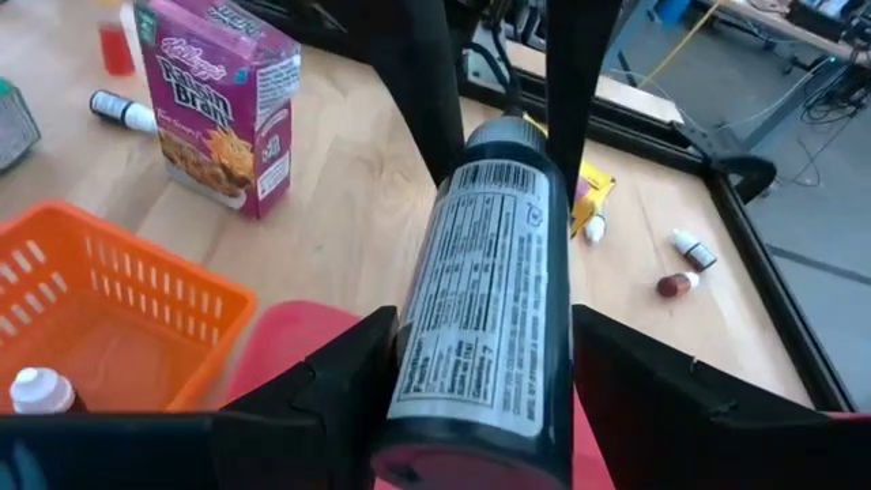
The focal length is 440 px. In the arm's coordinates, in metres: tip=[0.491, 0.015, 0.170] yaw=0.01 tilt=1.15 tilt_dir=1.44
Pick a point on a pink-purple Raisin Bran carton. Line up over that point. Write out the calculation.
Pink-purple Raisin Bran carton: at (222, 60)
Where the gripper would land: (480, 322)
Gap right in the picture ~ -0.113 m
Gap up in the picture ~ 0.157 m
Picture right, in the arm's axes = (cos(yaw), sin(yaw)) = (cos(0.01), sin(0.01)) = (1.000, 0.010)
Picture up, in the arm's axes = (-sin(yaw), cos(yaw)) = (-0.010, 1.000)
Move = gap right * picture right + gap up * picture up = -0.113 * (1.000, 0.010) + 0.157 * (-0.010, 1.000) = (-0.115, 0.156) m
Target = tip + move = (0.491, 0.015) + (-0.115, 0.156) = (0.376, 0.171) m
Length of the move = sqrt((-0.115)**2 + 0.156**2) = 0.194 m
Lined up to begin with (within 0.02 m)? 0.194 >= 0.02, so no
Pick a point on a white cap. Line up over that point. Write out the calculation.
White cap: at (41, 389)
Where the gripper would land: (480, 322)
Gap right in the picture ~ -0.137 m
Gap up in the picture ~ 0.014 m (measured in the arm's xy plane; from this camera angle, the point appears below the landing spot)
Picture right, in the arm's axes = (cos(yaw), sin(yaw)) = (cos(0.01), sin(0.01)) = (1.000, 0.010)
Picture up, in the arm's axes = (-sin(yaw), cos(yaw)) = (-0.010, 1.000)
Move = gap right * picture right + gap up * picture up = -0.137 * (1.000, 0.010) + 0.014 * (-0.010, 1.000) = (-0.137, 0.013) m
Target = tip + move = (0.491, 0.015) + (-0.137, 0.013) = (0.354, 0.028) m
Length of the move = sqrt((-0.137)**2 + 0.013**2) = 0.138 m
Lined up to begin with (within 0.02 m)? 0.138 >= 0.02, so no
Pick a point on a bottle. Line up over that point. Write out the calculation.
Bottle: at (690, 247)
Where the gripper would land: (480, 322)
Gap right in the picture ~ 0.291 m
Gap up in the picture ~ 0.238 m
Picture right, in the arm's axes = (cos(yaw), sin(yaw)) = (cos(0.01), sin(0.01)) = (1.000, 0.010)
Picture up, in the arm's axes = (-sin(yaw), cos(yaw)) = (-0.010, 1.000)
Move = gap right * picture right + gap up * picture up = 0.291 * (1.000, 0.010) + 0.238 * (-0.010, 1.000) = (0.289, 0.241) m
Target = tip + move = (0.491, 0.015) + (0.289, 0.241) = (0.780, 0.256) m
Length of the move = sqrt(0.289**2 + 0.241**2) = 0.376 m
Lined up to begin with (within 0.02 m)? 0.376 >= 0.02, so no
